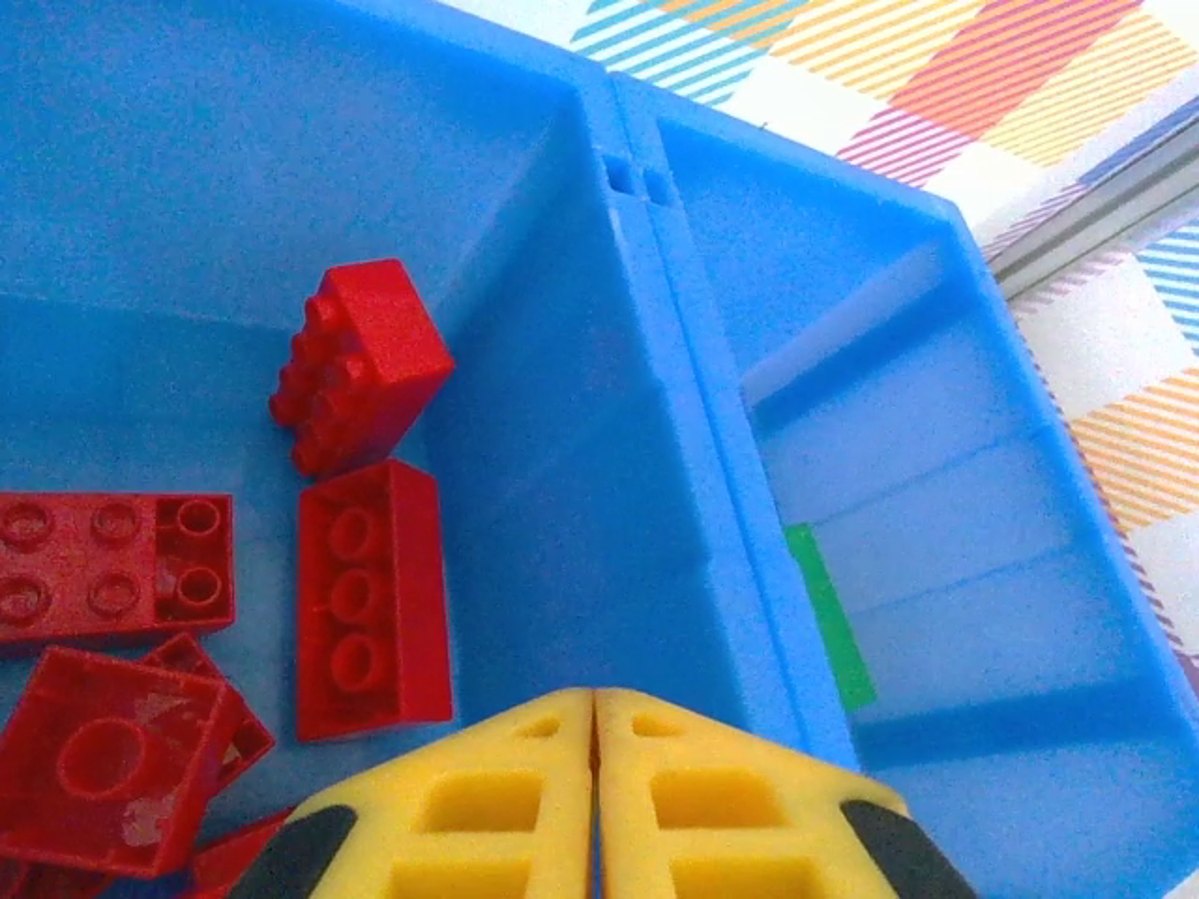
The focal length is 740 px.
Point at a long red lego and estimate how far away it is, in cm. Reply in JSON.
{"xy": [371, 654], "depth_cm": 16.3}
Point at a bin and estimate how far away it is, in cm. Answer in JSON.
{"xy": [722, 336], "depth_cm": 15.0}
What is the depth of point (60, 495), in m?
0.15
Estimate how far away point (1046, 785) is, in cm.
21.2
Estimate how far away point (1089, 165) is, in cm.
47.4
